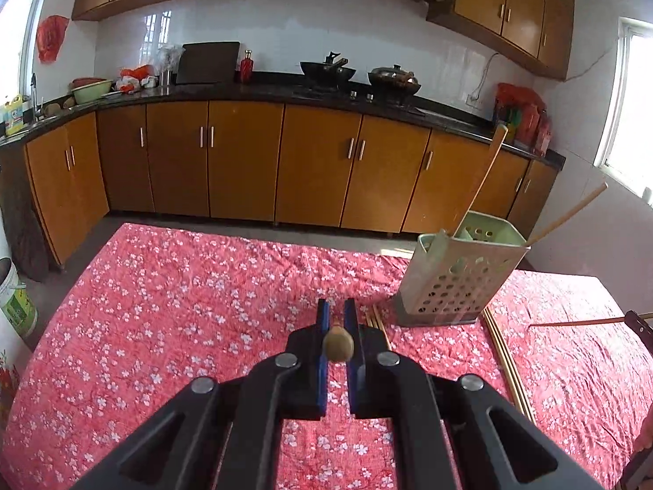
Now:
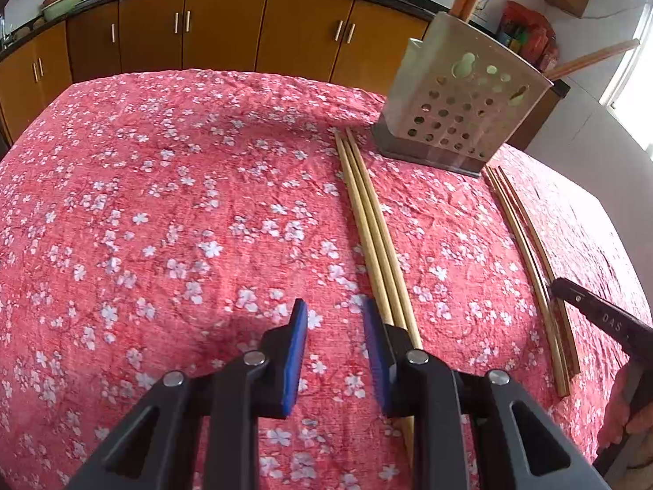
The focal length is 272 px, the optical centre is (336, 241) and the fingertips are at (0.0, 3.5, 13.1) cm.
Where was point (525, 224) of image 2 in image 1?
[512, 352]
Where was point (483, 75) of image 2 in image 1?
[473, 265]
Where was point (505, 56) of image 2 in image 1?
[490, 248]
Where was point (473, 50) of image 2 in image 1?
[464, 253]
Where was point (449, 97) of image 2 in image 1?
[448, 285]
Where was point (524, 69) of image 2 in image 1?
[506, 250]
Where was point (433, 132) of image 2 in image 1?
[437, 306]
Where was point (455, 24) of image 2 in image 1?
[451, 242]
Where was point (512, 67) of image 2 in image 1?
[496, 253]
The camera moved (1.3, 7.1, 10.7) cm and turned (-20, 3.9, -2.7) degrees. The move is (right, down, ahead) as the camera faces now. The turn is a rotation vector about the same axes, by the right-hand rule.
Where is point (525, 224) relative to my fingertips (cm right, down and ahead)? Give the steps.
Match in image 1: (512, 352)
Lens distortion: too large to triangulate
Depth by eye ≈ 25.0 cm
Right of the camera ≈ 21.2 cm
Down from the camera ≈ -1.8 cm
Offset = (right, down, depth) - fingertips = (21.2, -1.8, 25.0) - (0.0, 3.5, 13.1) = (21.2, -5.3, 11.9) cm
If I closed now, would that point be between the fingertips? no
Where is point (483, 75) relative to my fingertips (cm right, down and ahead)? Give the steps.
Match in image 1: (473, 265)
Lens distortion: too large to triangulate
Depth by eye ≈ 16.4 cm
Right of the camera ≈ 11.8 cm
Down from the camera ≈ -13.3 cm
Offset = (right, down, depth) - fingertips = (11.8, -13.3, 16.4) - (0.0, 3.5, 13.1) = (11.8, -16.8, 3.3) cm
If I closed now, would that point be between the fingertips? no
